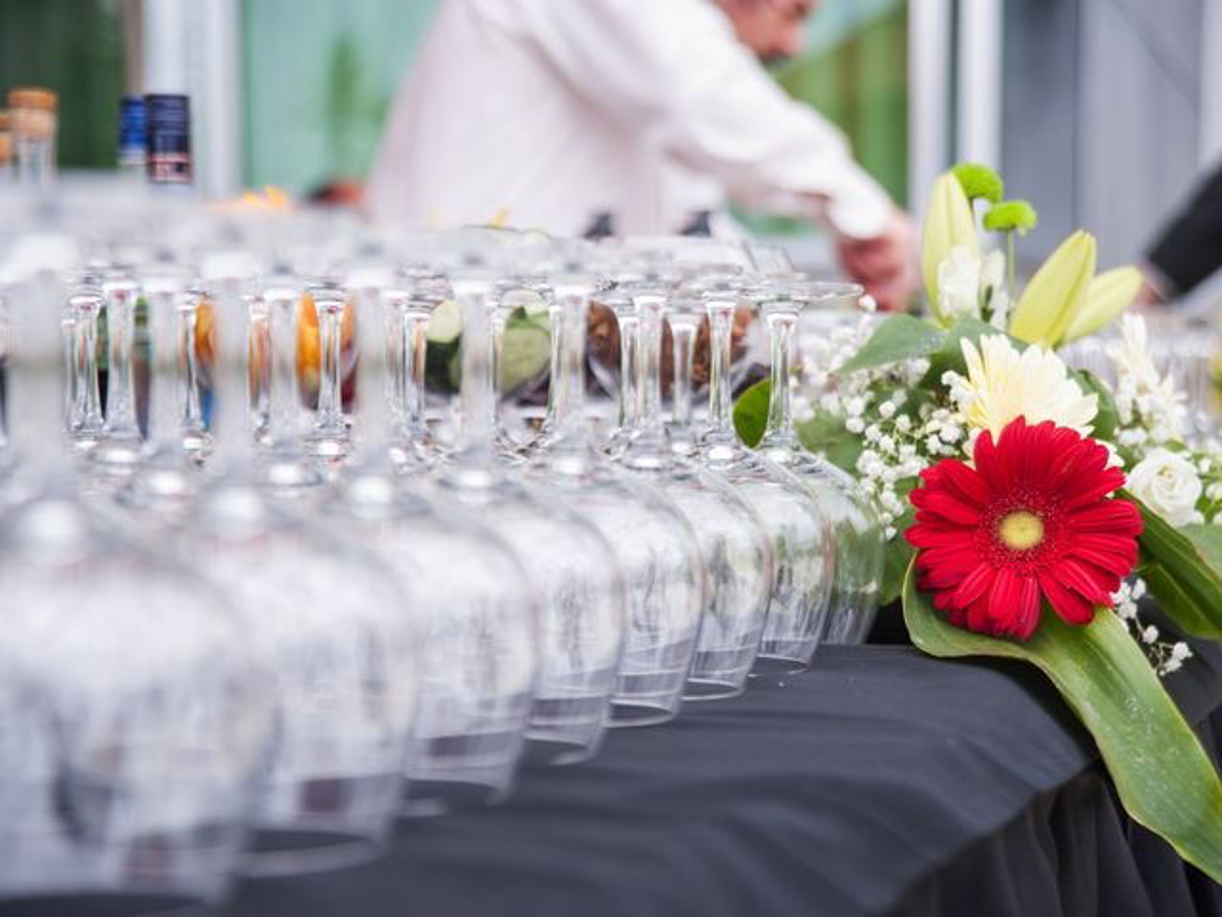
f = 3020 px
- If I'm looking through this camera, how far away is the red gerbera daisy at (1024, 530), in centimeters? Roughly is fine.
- Around 128 centimeters.
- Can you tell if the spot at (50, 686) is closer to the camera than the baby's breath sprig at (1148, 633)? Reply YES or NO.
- YES.
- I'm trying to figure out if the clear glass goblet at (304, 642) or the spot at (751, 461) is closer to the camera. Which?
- The clear glass goblet at (304, 642) is closest.
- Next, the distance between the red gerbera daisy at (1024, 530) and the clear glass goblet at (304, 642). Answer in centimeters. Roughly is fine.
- They're about 48 centimeters apart.
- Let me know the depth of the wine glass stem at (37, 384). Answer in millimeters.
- 856 millimeters, roughly.
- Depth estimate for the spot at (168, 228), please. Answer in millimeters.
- It's about 870 millimeters away.
